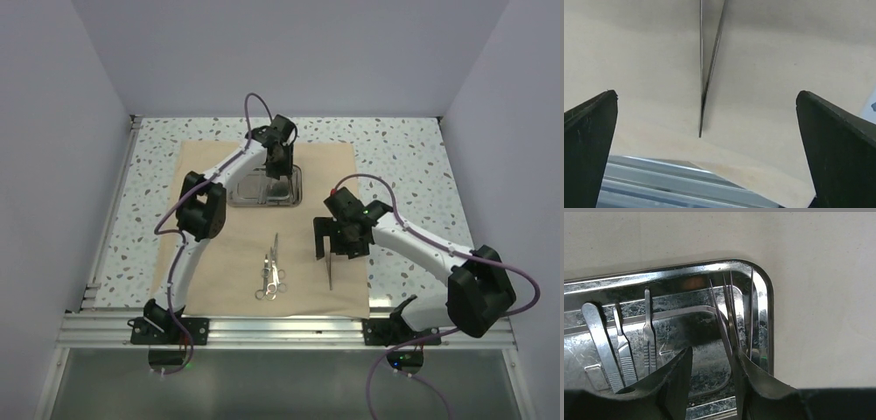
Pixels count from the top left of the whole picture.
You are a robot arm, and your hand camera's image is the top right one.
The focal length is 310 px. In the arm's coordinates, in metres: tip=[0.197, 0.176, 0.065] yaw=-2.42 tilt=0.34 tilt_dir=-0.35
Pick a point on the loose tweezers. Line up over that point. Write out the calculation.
Loose tweezers: pixel (717, 40)
Where the gripper would land: (721, 43)
Error right in the picture: about -0.002 m
Error up in the picture: about 0.002 m
Picture right, in the arm's axes = (cos(yaw), sin(yaw)) = (cos(-2.42), sin(-2.42)) = (-0.751, -0.661)
Picture up, in the arm's axes = (-sin(yaw), cos(yaw)) = (0.661, -0.751)
Move = error right * picture right + error up * picture up = -0.002 * (-0.751, -0.661) + 0.002 * (0.661, -0.751) = (0.003, 0.000) m
Target = tip + move = (0.197, 0.176) + (0.003, 0.000) = (0.200, 0.176) m
Length of the move = sqrt(0.003^2 + 0.000^2) = 0.003 m
Already lined up (within 0.02 m)? 0.003 < 0.02, so yes
